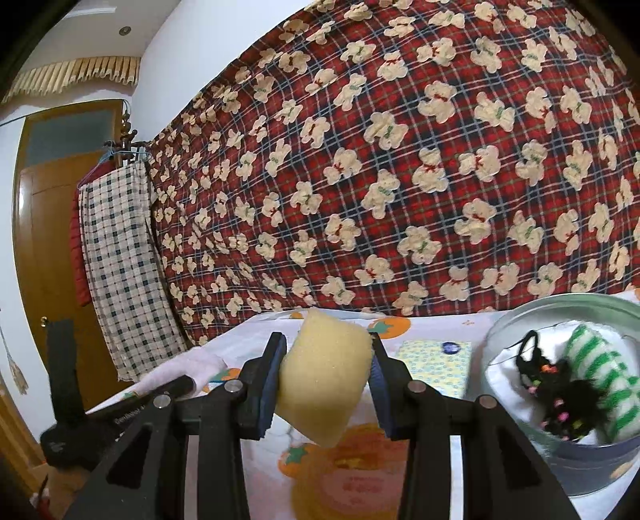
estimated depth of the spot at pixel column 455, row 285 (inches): 15.6
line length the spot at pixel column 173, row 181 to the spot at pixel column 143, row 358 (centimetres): 76.6
